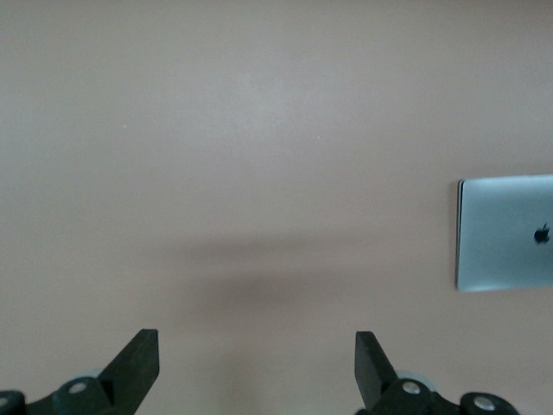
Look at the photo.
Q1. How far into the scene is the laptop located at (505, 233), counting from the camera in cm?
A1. 60.9

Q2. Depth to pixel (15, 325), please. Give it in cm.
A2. 60.5

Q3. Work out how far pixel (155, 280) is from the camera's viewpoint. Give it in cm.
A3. 60.2

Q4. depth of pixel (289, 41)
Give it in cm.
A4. 55.0

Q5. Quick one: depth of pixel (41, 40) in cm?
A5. 53.5

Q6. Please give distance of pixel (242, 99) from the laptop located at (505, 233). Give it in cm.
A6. 53.0

